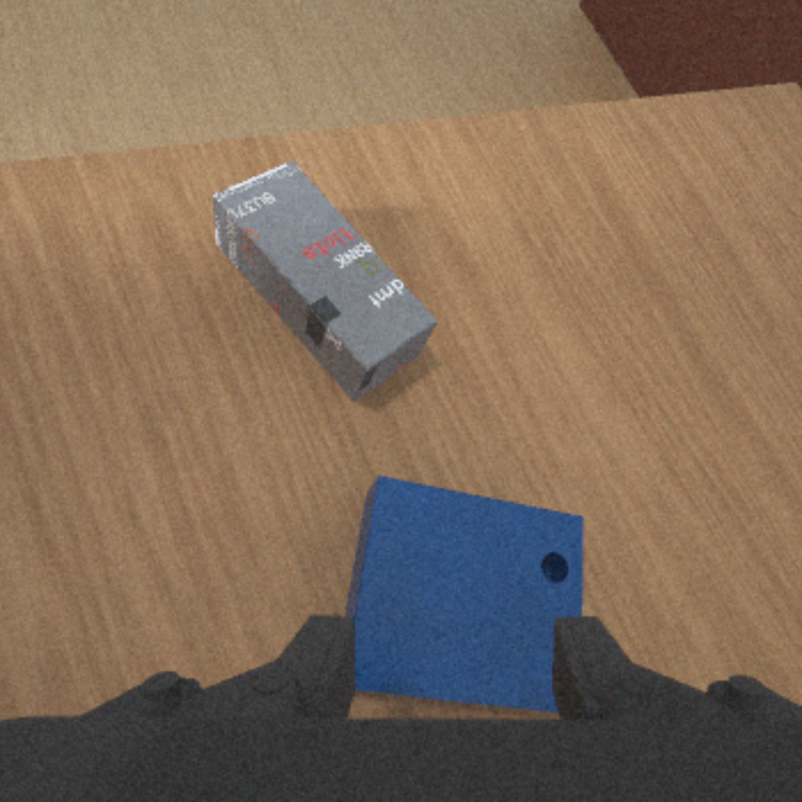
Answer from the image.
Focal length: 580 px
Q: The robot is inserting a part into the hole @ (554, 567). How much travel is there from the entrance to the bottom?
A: 0.016 metres
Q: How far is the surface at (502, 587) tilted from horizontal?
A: 0°
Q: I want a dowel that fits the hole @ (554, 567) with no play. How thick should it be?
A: 0.011 metres
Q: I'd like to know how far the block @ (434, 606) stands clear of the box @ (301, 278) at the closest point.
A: 0.039 metres
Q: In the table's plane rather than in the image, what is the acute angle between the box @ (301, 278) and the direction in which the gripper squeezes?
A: 46°
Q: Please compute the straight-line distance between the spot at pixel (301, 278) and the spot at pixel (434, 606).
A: 0.132 metres
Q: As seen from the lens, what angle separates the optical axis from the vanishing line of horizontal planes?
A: 63°
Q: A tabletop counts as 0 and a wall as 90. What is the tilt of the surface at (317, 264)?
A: 0°
